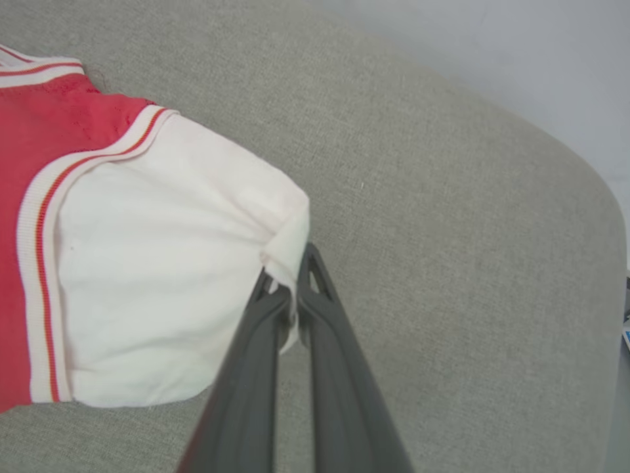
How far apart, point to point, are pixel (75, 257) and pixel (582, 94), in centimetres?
About 52.7 cm.
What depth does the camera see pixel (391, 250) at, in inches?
It's roughly 8.6 in from the lens.
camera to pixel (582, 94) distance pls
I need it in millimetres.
It's about 388 mm away.
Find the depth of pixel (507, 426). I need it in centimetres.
It's 22.0 cm away.
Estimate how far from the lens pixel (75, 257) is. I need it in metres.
Looks like 0.145 m.
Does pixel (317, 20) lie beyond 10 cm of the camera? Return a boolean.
True
